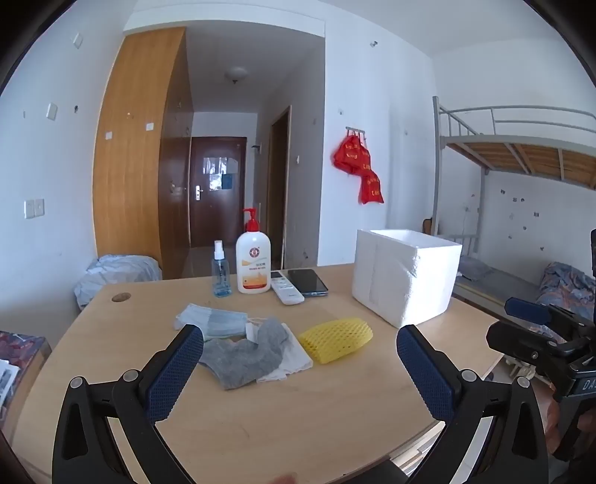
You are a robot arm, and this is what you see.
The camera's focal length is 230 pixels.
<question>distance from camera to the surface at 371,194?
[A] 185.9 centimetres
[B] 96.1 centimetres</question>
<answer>[A]</answer>
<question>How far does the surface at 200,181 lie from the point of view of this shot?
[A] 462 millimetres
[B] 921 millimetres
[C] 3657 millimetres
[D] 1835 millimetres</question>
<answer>[C]</answer>
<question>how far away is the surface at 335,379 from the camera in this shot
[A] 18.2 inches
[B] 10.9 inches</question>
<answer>[B]</answer>
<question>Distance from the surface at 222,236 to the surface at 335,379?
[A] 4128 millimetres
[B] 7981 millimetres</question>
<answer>[A]</answer>
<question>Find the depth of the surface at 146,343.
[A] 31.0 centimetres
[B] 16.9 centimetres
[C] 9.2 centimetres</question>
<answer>[A]</answer>
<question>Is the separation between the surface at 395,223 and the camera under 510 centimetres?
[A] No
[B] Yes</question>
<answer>[B]</answer>
